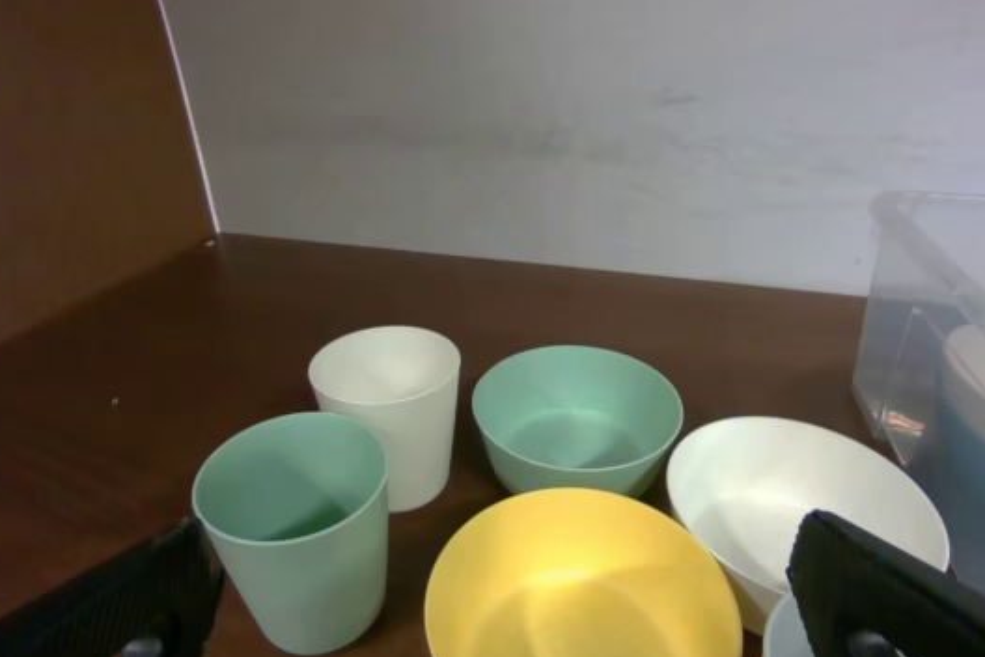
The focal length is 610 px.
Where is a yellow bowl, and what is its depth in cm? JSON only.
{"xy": [577, 585], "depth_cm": 28.7}
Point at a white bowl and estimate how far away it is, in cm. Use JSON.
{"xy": [760, 469], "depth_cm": 34.1}
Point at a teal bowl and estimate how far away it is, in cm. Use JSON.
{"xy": [577, 407], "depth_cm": 41.0}
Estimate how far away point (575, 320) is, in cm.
53.6
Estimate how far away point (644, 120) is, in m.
0.556
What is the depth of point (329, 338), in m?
0.512
